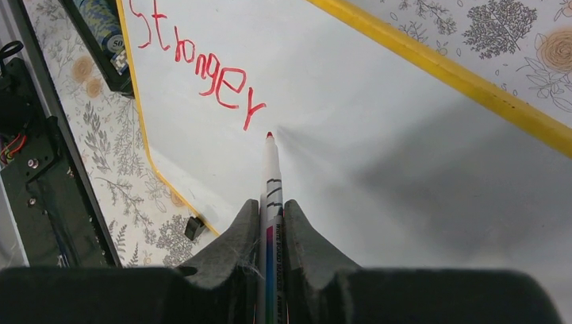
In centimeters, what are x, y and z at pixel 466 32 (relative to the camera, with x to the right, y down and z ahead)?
(17.7, -12.7, 34.2)

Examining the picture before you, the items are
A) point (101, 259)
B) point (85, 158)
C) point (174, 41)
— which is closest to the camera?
point (174, 41)

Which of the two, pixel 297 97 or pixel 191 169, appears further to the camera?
pixel 191 169

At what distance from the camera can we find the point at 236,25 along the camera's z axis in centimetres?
17.8

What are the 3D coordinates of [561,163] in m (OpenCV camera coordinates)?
(0.087, 0.000, 0.111)

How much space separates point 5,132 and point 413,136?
0.56m

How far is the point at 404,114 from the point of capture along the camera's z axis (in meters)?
0.14

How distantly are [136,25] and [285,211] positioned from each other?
0.20m

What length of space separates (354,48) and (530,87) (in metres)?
0.27

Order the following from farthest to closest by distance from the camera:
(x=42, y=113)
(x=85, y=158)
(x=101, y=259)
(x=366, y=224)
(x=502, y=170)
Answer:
1. (x=42, y=113)
2. (x=85, y=158)
3. (x=101, y=259)
4. (x=366, y=224)
5. (x=502, y=170)

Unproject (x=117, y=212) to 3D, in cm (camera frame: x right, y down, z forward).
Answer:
(-21.9, 6.5, 43.3)

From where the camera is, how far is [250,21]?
6.67 inches

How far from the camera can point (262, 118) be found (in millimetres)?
204

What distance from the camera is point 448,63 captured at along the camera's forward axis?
4.74 inches

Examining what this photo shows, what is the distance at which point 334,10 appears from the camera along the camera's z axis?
0.14m

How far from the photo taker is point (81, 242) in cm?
44.1

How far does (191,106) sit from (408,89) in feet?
0.56

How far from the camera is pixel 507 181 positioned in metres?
0.12

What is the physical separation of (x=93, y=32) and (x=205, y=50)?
11.16 inches

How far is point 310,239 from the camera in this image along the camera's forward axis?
0.10 meters

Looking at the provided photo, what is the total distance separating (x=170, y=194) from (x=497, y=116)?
0.37 metres

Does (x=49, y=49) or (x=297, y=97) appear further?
(x=49, y=49)

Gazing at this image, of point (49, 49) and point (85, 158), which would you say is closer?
point (85, 158)
